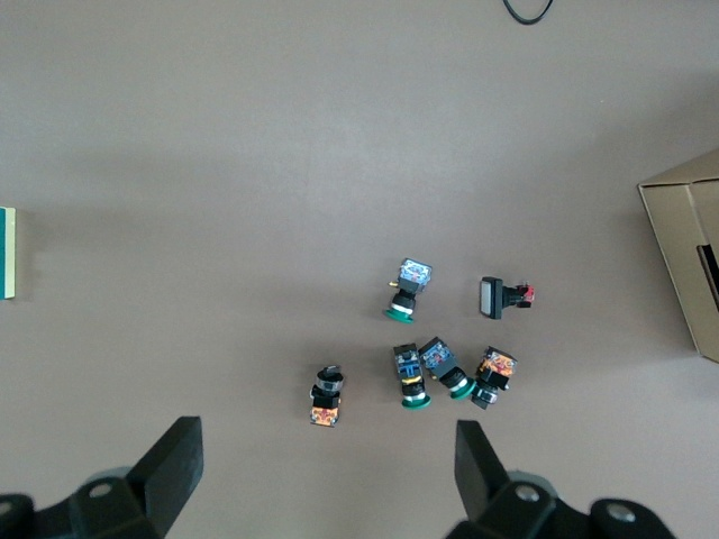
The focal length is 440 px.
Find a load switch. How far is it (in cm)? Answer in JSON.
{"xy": [6, 253], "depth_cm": 56.0}
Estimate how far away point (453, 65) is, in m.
0.534
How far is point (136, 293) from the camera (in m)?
0.576
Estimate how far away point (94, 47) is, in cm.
53.8
